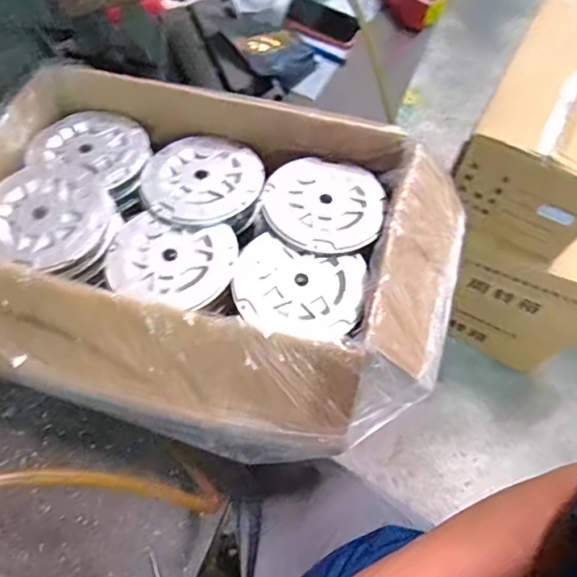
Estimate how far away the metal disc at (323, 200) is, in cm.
58.4
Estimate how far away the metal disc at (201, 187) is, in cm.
61.0
